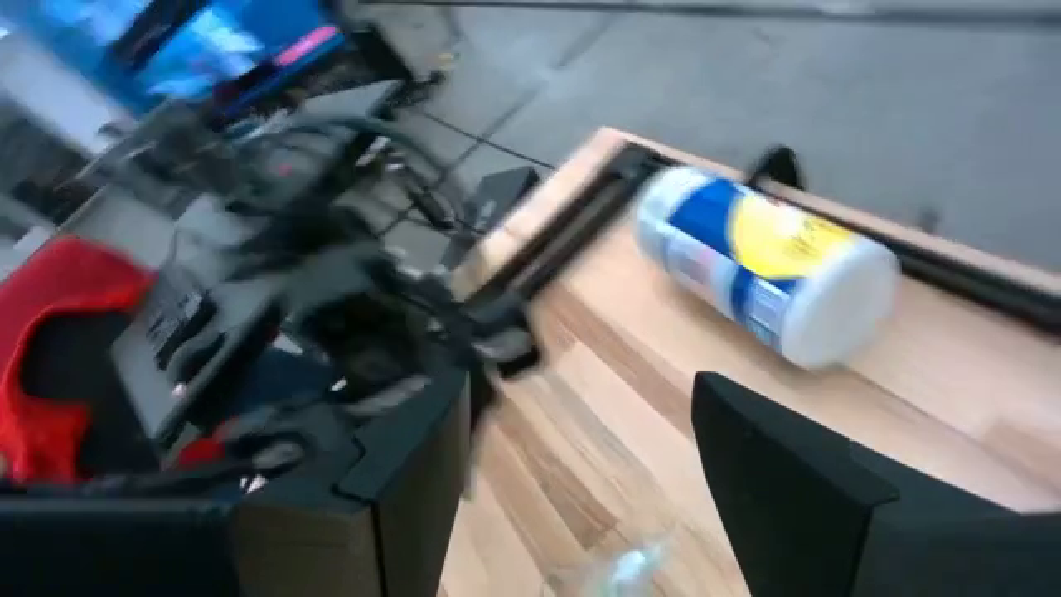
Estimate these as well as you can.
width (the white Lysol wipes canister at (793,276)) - 10.3 cm
